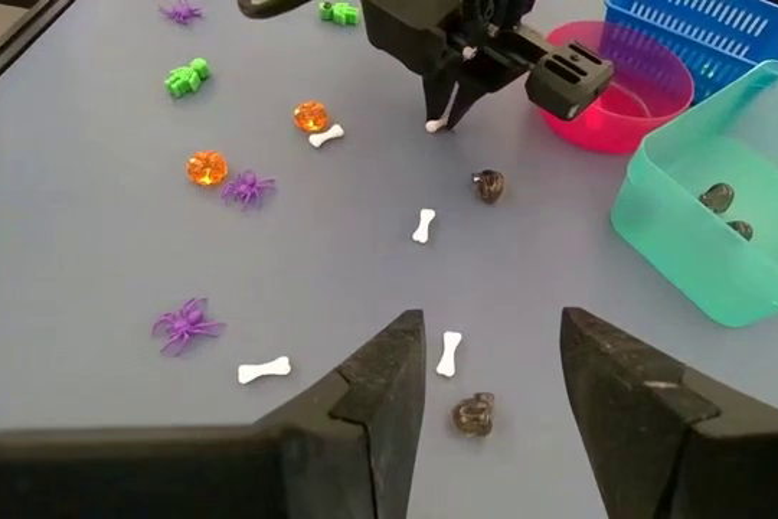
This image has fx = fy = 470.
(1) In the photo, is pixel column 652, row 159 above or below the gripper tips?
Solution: Above.
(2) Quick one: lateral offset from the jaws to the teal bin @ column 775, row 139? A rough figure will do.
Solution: Right: 0.25 metres.
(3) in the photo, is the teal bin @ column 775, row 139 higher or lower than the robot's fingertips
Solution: Higher.
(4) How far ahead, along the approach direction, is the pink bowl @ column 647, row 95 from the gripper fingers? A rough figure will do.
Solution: 0.32 metres.
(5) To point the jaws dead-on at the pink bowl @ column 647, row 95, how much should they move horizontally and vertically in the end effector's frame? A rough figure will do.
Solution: Right: 0.16 metres, up: 0.05 metres.
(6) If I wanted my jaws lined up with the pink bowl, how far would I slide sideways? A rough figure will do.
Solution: Right: 0.16 metres.
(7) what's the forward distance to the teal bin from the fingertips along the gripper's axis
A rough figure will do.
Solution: 0.28 metres.
